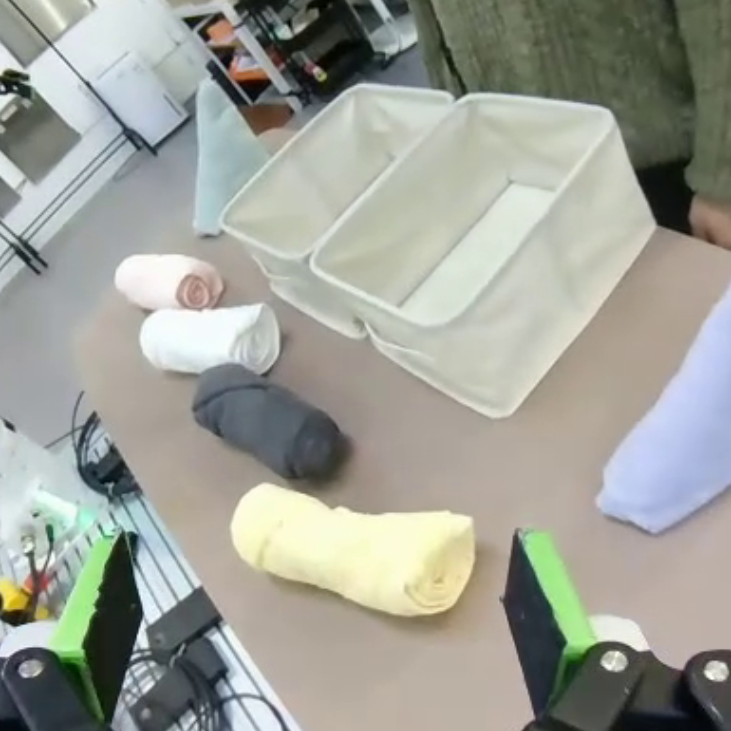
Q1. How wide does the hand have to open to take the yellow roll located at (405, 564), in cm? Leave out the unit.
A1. 7.1

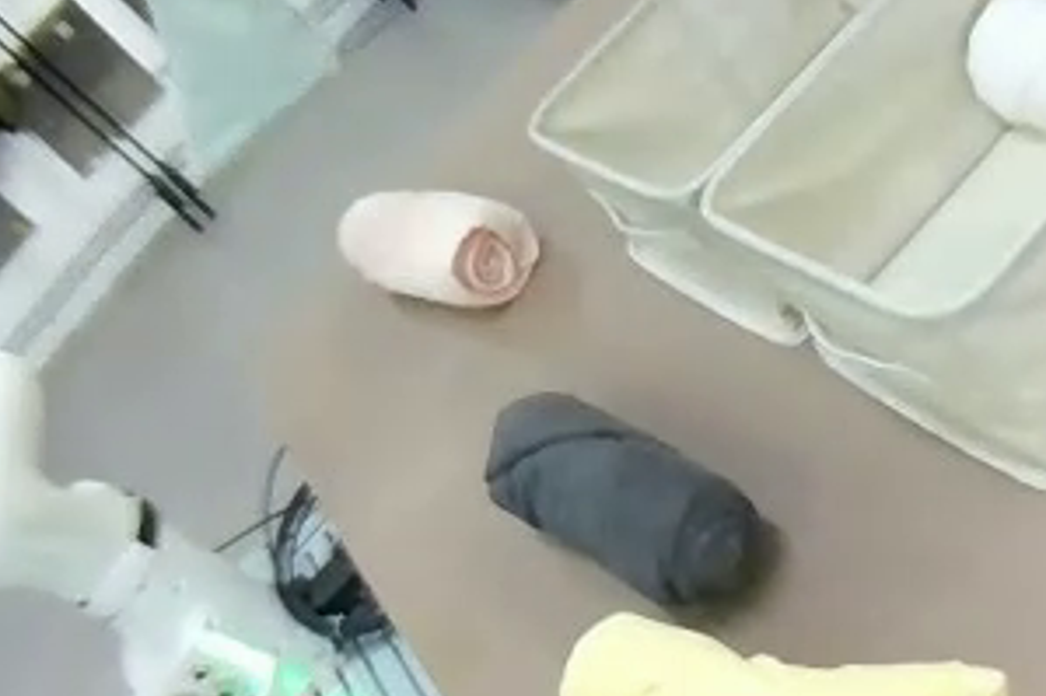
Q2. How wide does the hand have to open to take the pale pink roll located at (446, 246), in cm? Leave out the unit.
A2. 8.9

